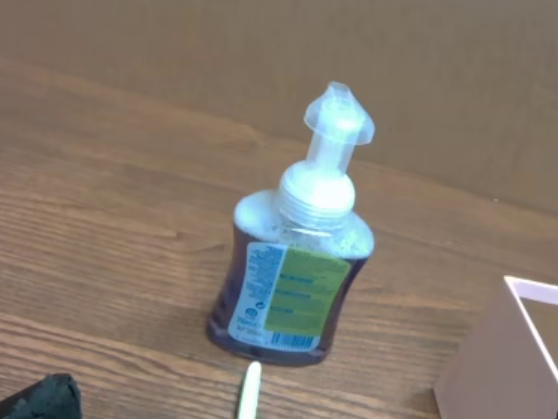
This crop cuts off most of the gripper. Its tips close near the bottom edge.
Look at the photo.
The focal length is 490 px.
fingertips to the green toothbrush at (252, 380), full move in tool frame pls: 4 cm to the left; 13 cm down; 14 cm forward.
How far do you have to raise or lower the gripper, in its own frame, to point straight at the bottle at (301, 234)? 4 cm down.
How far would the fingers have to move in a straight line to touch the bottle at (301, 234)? Approx. 16 cm.
